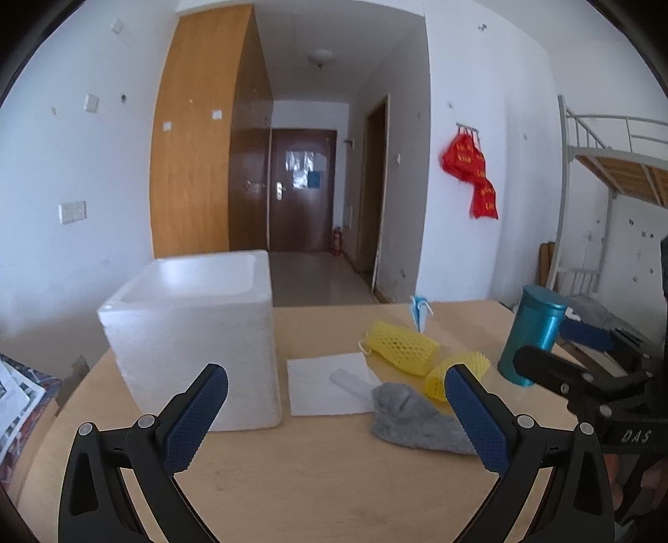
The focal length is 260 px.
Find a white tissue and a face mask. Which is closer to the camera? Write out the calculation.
White tissue: pixel (327, 383), depth ≈ 32.9 cm
Face mask: pixel (419, 316), depth ≈ 39.9 cm
Depths: 32.9 < 39.9
Closer: white tissue
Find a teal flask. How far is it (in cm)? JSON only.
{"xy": [532, 333], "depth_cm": 29.3}
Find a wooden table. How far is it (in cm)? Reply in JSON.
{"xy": [318, 480], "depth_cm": 19.8}
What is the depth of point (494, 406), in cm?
7.1
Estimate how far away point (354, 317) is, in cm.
52.7
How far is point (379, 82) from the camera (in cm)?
203.0
